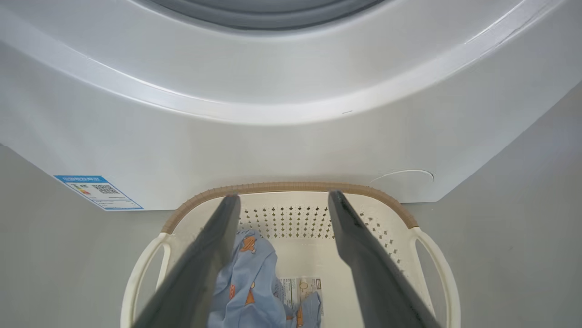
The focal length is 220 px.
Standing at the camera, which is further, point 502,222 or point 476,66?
point 502,222

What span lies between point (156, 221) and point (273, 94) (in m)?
0.337

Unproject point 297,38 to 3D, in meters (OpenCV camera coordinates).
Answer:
(0.005, -0.093, 0.170)

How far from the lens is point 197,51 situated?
0.570 ft

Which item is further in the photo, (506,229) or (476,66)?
(506,229)

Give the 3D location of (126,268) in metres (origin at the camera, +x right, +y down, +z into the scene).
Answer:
(-0.267, 0.176, 0.354)

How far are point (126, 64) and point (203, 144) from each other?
9.6 cm

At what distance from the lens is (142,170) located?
0.888 feet

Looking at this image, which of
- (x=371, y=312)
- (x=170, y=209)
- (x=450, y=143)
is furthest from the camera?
(x=170, y=209)

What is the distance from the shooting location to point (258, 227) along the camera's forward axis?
345mm

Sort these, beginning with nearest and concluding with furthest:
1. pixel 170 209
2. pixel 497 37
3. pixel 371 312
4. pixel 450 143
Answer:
1. pixel 371 312
2. pixel 497 37
3. pixel 450 143
4. pixel 170 209

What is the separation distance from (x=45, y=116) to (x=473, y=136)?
0.438 m

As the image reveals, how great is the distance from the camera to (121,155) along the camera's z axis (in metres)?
0.244

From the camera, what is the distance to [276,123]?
0.725 feet

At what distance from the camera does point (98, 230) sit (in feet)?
1.240

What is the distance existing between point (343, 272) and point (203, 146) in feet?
0.925

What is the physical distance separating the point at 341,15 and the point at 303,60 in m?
0.044

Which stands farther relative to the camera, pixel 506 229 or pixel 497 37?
pixel 506 229

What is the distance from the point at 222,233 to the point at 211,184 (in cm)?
24.6

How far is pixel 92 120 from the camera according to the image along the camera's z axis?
20.0cm

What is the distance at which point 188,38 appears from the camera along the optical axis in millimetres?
165

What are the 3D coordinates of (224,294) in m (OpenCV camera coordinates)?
(-0.075, 0.152, 0.249)

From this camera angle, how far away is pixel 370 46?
0.177 metres
